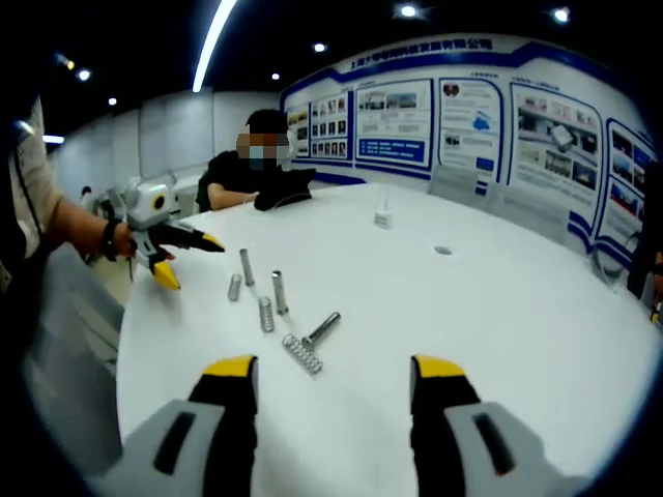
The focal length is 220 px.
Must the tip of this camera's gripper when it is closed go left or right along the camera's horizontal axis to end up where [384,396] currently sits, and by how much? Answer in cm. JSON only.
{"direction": "right", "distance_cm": 4.0}

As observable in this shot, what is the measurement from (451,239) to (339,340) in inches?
15.85

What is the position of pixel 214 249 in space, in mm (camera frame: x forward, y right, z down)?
(325, -201, -11)

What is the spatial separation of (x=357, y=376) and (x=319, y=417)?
57 mm

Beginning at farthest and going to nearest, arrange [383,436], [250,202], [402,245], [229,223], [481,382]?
[250,202]
[229,223]
[402,245]
[481,382]
[383,436]

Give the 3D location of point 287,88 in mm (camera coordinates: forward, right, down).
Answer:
(3645, -1045, -3643)

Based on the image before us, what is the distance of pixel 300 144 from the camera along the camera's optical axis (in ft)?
12.486

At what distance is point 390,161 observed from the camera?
2.394 meters

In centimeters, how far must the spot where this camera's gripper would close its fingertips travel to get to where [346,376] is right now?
8.0

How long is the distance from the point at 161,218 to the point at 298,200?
554 millimetres

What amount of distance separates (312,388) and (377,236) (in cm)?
37.4

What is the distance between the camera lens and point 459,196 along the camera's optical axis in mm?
1623

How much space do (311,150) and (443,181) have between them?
8.679ft

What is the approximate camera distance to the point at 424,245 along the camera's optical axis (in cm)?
44.6

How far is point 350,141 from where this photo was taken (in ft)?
9.122

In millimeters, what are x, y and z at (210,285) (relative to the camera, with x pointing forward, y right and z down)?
(308, -201, 48)

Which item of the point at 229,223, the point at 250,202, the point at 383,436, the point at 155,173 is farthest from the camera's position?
the point at 155,173

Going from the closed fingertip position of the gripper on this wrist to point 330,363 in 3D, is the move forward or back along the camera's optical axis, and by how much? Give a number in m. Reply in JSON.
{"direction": "forward", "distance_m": 0.072}

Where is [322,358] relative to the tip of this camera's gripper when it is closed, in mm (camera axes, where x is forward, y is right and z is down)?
(78, -17, 43)

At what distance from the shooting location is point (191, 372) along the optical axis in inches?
6.57

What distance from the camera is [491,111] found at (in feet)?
4.055

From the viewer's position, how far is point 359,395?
16.6 centimetres

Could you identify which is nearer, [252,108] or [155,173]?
[155,173]

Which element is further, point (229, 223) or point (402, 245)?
point (229, 223)

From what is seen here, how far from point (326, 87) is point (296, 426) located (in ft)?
12.729

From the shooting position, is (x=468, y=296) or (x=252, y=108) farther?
(x=252, y=108)

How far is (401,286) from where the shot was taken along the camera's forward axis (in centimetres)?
31.7
